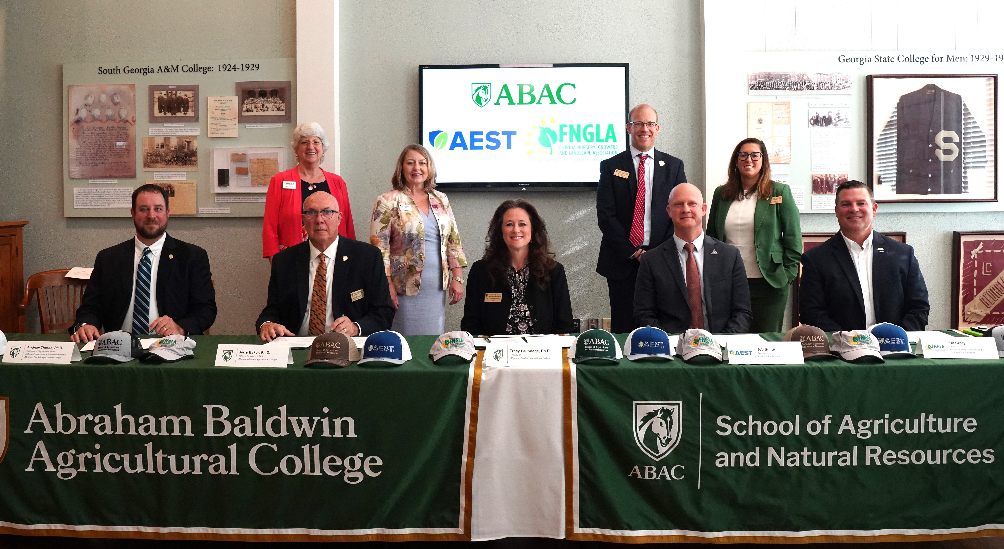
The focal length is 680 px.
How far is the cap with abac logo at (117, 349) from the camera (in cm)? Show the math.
Edge pixels: (92, 352), (143, 349)
Actual span ≈ 15.0 cm
Span in the image = sqrt((143 - 92)^2 + (352 - 349)^2) = 51 px
Depth = focal length * actual span / span in the image = 680 * 15.0 / 51 = 200.0 cm
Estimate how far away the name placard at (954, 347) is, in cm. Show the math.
Edge pixels: (919, 345), (996, 346)
Actual span ≈ 22.5 cm
Span in the image = sqrt((996 - 919)^2 + (346 - 345)^2) = 77 px
Depth = focal length * actual span / span in the image = 680 * 22.5 / 77 = 198.7 cm
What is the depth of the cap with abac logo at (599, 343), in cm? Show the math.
Edge pixels: (569, 352), (621, 351)
Actual span ≈ 15.0 cm
Span in the image = sqrt((621 - 569)^2 + (352 - 351)^2) = 52 px
Depth = focal length * actual span / span in the image = 680 * 15.0 / 52 = 196.2 cm
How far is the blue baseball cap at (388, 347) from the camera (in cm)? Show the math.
Edge pixels: (361, 352), (410, 351)
Actual span ≈ 14.2 cm
Span in the image = sqrt((410 - 361)^2 + (352 - 351)^2) = 49 px
Depth = focal length * actual span / span in the image = 680 * 14.2 / 49 = 197.1 cm
